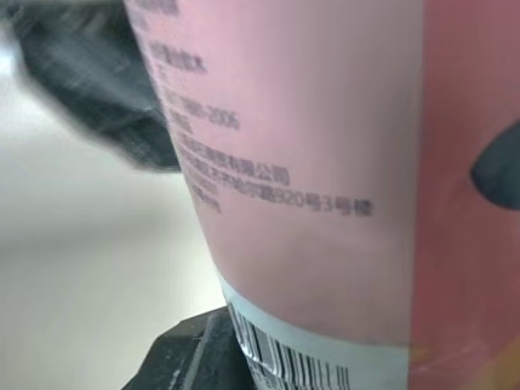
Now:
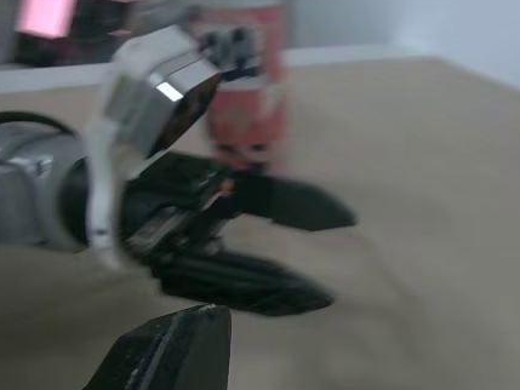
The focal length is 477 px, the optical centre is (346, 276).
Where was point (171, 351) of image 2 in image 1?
on the gripper
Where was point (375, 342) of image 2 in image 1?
hidden
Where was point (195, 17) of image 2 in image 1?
out of view
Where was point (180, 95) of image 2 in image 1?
out of view
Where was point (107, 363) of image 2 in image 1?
on the gripper
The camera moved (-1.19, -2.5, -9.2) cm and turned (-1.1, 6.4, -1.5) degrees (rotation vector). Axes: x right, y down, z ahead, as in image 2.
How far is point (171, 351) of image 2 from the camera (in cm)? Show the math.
In image 1: it moves with the camera, so can't triangulate
Depth ≈ 7.0 cm
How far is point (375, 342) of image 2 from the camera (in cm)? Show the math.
In image 1: hidden, so can't triangulate
Depth ≈ 27.0 cm
